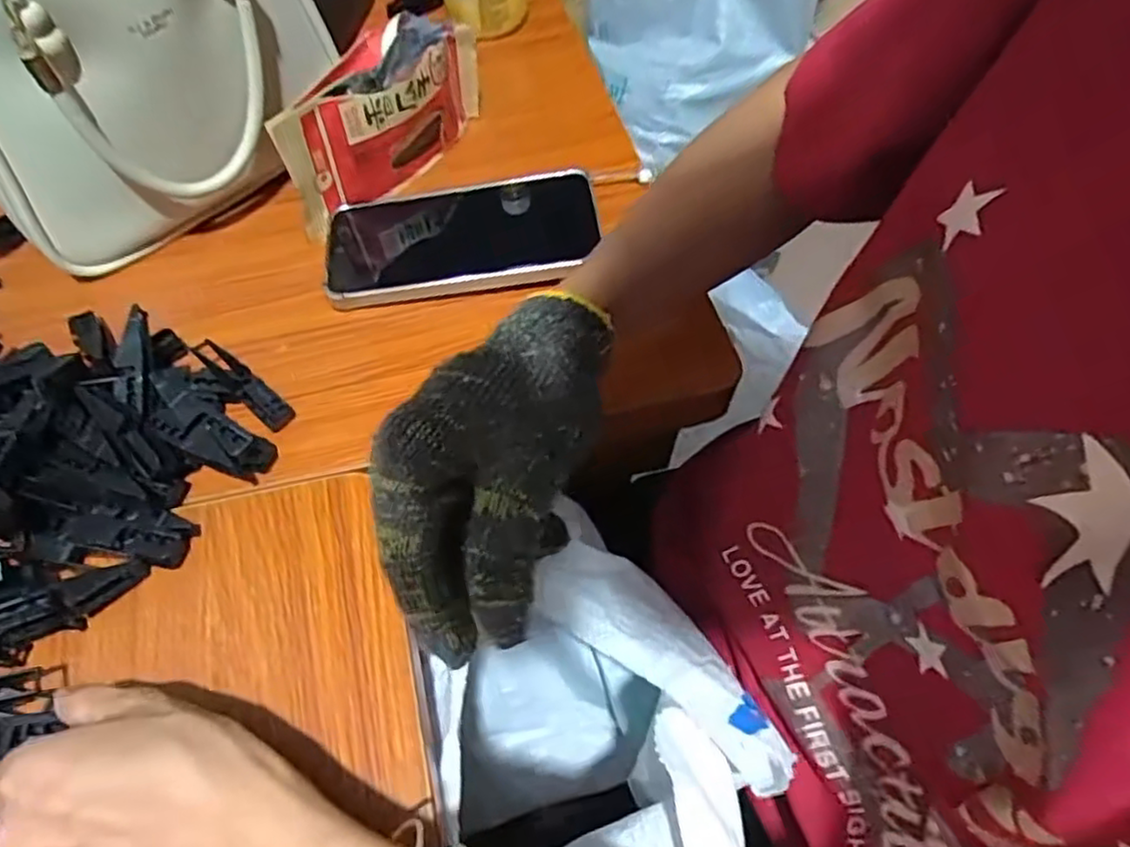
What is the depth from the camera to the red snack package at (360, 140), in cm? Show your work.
Edges: (297, 192), (472, 33)
Real size across the line of sight ≈ 15.4 cm
Size in pixels = √((472 - 297)² + (192 - 33)²) = 236 px
Focal length ≈ 690 px
Distance from the camera = focal length × real size / size in pixels = 690 × 15.4 / 236 = 45.0 cm
